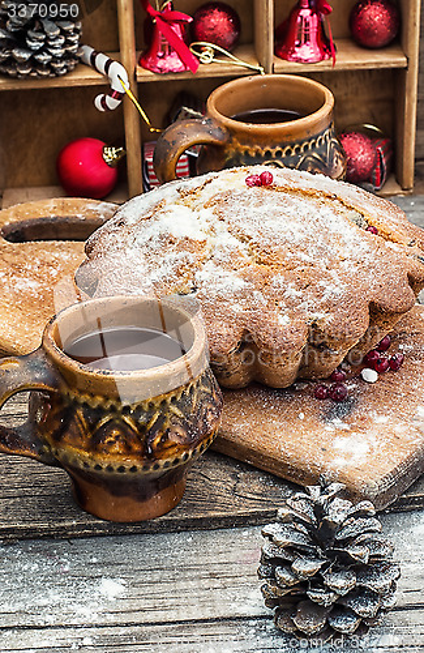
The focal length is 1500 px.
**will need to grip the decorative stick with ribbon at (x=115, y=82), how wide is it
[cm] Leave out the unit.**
3.1

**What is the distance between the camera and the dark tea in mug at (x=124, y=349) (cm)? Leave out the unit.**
78.0

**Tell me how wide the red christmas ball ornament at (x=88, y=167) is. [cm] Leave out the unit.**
4.5

